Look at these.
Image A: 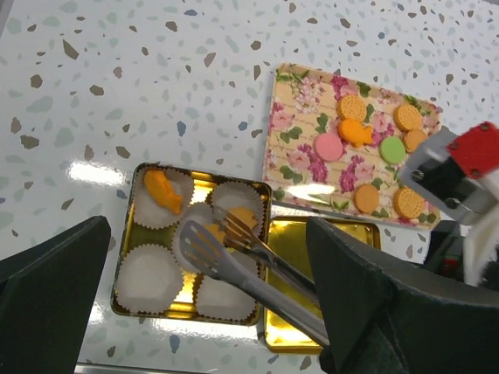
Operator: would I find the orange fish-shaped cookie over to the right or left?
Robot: left
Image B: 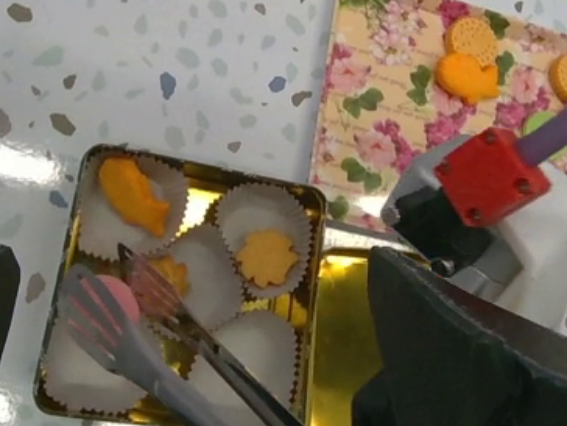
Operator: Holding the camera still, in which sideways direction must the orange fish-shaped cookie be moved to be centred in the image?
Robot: left
